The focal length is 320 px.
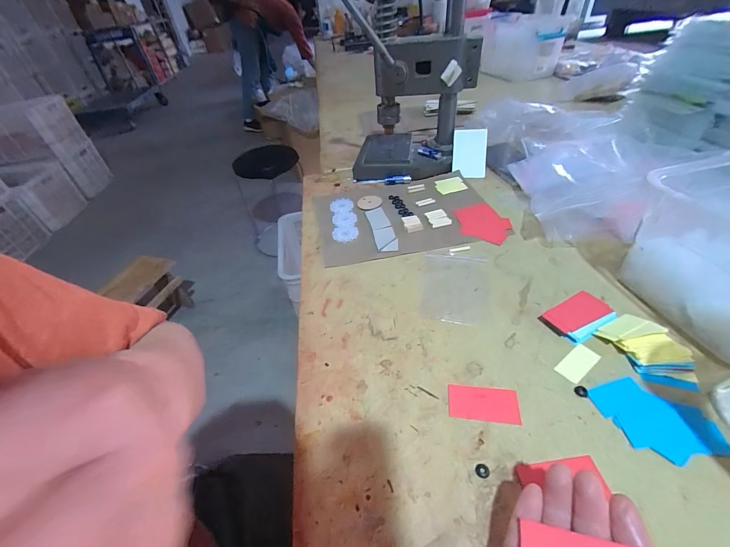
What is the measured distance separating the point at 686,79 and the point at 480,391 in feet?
2.10

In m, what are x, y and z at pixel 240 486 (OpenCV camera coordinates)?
(-0.154, 0.265, 0.396)

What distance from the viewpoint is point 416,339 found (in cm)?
34.3

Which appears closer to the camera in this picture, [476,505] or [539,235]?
[476,505]

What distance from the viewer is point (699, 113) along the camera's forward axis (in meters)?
0.52

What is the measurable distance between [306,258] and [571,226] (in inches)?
14.81

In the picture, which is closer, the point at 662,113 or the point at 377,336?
the point at 377,336

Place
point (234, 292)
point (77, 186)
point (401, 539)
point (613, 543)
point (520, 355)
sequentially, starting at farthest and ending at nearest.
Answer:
point (77, 186) > point (234, 292) > point (520, 355) > point (401, 539) > point (613, 543)

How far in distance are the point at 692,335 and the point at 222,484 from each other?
542mm

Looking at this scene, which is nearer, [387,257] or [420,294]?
[420,294]

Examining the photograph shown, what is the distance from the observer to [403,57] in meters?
0.53

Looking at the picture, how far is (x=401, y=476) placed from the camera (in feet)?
0.82

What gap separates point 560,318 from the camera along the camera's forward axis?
33.7 centimetres

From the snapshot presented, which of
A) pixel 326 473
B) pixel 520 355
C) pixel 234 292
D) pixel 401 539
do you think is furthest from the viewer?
pixel 234 292

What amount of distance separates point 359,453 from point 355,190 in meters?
0.46

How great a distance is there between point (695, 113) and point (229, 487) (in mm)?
895

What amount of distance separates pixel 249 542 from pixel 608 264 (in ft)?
1.78

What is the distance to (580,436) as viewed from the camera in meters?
0.26

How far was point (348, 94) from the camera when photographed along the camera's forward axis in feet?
3.75

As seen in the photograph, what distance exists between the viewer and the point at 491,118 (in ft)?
2.25

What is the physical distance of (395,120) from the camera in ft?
2.01

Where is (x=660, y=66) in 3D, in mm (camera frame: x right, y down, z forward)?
(538, -377, 580)

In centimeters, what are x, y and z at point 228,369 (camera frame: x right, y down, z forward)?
(-50.9, 35.9, 119.5)
